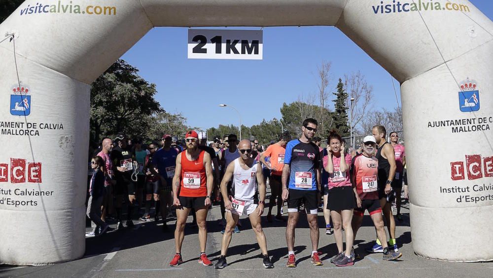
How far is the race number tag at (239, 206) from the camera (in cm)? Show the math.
Opposite edges: (239, 200), (239, 216)
True size: about 23.1 cm
Size in the image = 216 - 200 = 16 px
Focal length: about 430 px
Distance = focal length * true size / size in the image = 430 * 23.1 / 16 = 620.8 cm
